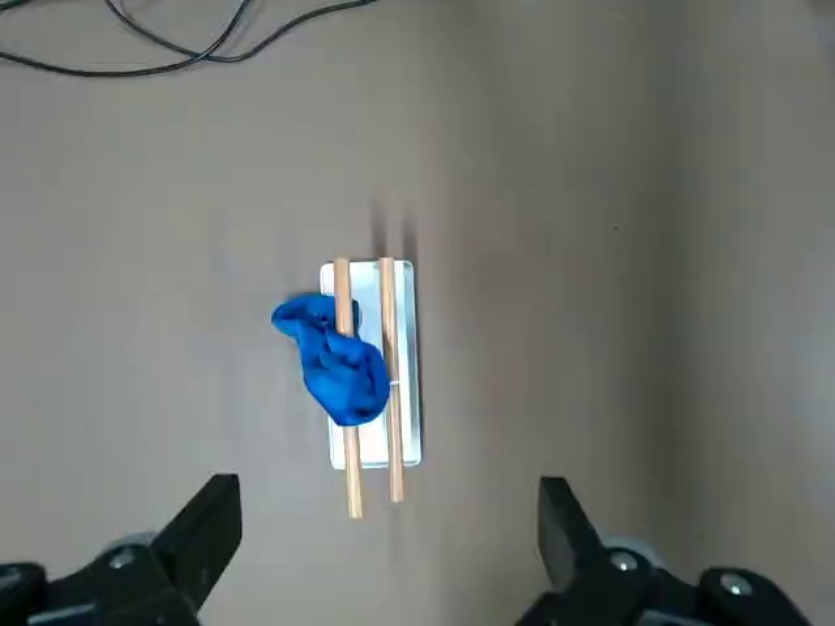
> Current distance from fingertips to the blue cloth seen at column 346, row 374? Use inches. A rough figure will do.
11
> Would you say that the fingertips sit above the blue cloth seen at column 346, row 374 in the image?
no
